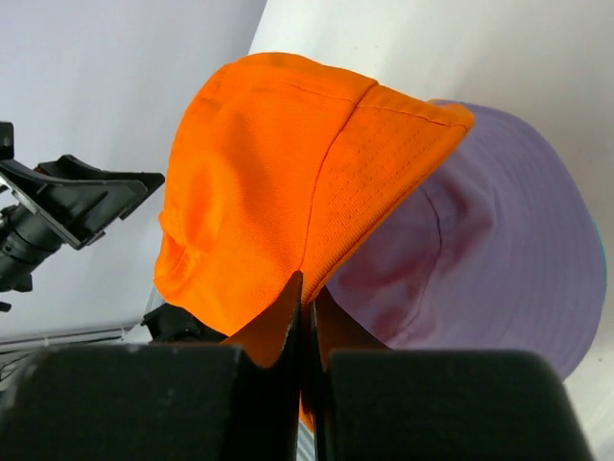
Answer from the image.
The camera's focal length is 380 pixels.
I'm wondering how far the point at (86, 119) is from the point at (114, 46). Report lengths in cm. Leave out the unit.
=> 14.1
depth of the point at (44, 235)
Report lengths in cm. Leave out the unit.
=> 39.2
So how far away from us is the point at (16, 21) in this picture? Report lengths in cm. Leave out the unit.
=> 56.6
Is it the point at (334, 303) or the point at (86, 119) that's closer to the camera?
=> point at (334, 303)
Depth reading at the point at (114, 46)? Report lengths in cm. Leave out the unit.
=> 65.8
